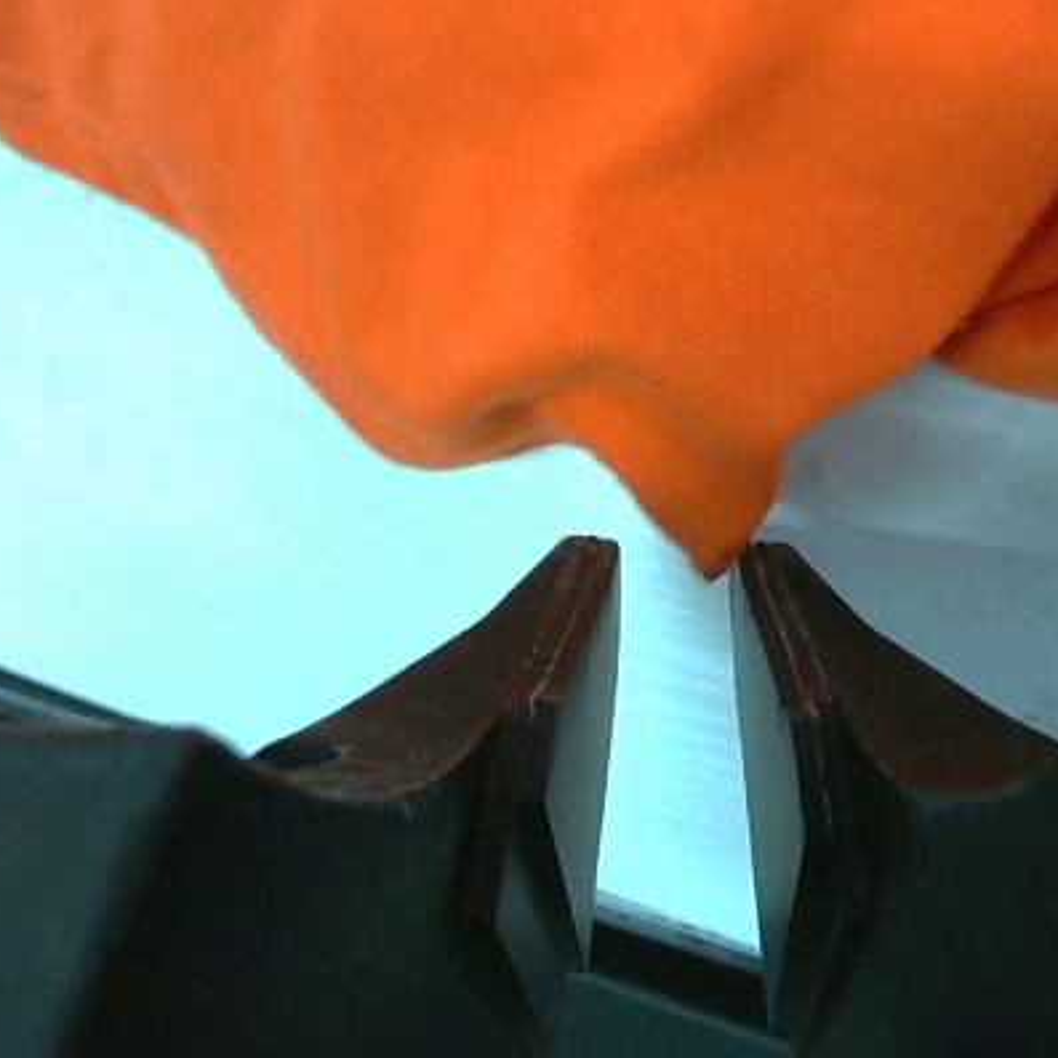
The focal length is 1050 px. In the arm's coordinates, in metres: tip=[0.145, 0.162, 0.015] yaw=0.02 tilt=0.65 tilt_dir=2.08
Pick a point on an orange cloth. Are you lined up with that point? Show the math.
Orange cloth: at (614, 118)
Going straight down, the gripper lands at: (695, 502)
Error right in the picture ~ 0.004 m
Error up in the picture ~ 0.060 m
Picture right, in the arm's axes = (cos(yaw), sin(yaw)) = (cos(0.02), sin(0.02)) = (1.000, 0.020)
Picture up, in the arm's axes = (-sin(yaw), cos(yaw)) = (-0.020, 1.000)
Move = error right * picture right + error up * picture up = 0.004 * (1.000, 0.020) + 0.060 * (-0.020, 1.000) = (0.003, 0.060) m
Goal = tip + move = (0.145, 0.162) + (0.003, 0.060) = (0.148, 0.222) m
Length of the move = sqrt(0.003**2 + 0.060**2) = 0.060 m
Lined up (within 0.02 m)? 0.060 >= 0.02, so no
